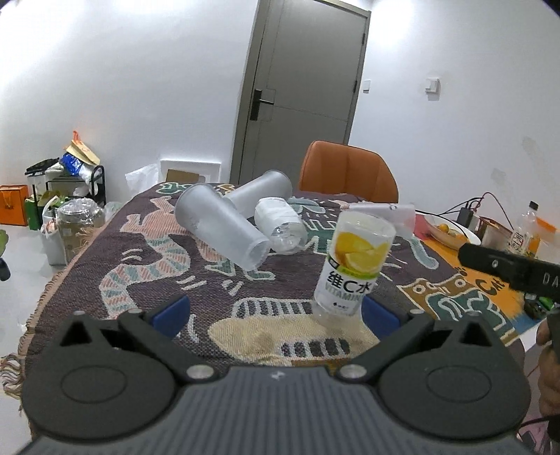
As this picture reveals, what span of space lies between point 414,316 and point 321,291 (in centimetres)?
19.3

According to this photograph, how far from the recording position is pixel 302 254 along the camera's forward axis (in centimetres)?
43.5

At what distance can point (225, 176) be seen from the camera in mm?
1866

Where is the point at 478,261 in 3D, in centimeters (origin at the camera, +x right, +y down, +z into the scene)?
(14.6, 2.0, 14.7)

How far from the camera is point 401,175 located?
1353 mm

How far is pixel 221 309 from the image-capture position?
0.916 ft

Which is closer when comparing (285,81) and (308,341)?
(308,341)

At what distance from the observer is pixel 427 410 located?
0.130 ft

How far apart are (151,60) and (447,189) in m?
1.988

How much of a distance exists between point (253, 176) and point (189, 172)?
484 millimetres

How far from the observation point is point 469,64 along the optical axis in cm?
76.1

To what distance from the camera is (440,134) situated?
1036 millimetres

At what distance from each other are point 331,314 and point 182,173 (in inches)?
68.23

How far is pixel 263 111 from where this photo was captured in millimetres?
1718

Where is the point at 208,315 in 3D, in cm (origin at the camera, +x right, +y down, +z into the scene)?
(-7.4, 8.9, 26.8)

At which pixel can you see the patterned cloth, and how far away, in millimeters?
[147, 266], 326 millimeters

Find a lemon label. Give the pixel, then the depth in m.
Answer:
(354, 266), 0.245 m

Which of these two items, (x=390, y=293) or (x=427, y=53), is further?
(x=427, y=53)

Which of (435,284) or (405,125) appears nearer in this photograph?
(435,284)
